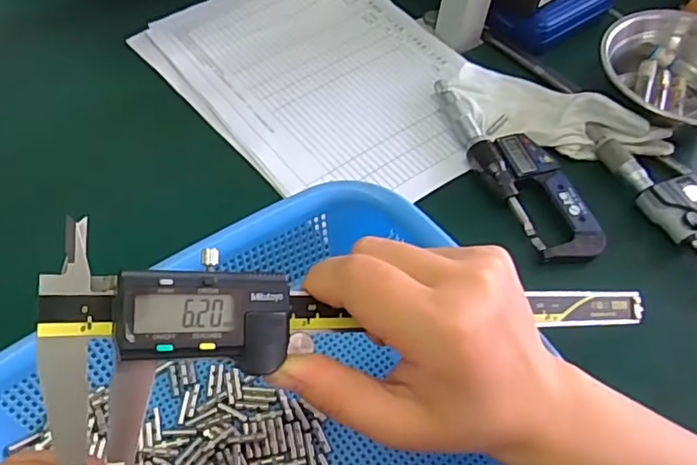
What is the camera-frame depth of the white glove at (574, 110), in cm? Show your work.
Edges: (453, 90), (672, 143)
Actual size across the line of sight ≈ 18.3 cm
Apparent size = sqrt((672 - 453)^2 + (143 - 90)^2) = 225 px
Focal length ≈ 580 px
Depth = focal length * actual size / apparent size = 580 * 18.3 / 225 = 47.2 cm
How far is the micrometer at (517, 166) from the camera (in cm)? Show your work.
Edges: (443, 80), (582, 261)
Actual size across the line of sight ≈ 17.7 cm
Apparent size = sqrt((582 - 443)^2 + (261 - 80)^2) = 228 px
Depth = focal length * actual size / apparent size = 580 * 17.7 / 228 = 45.0 cm
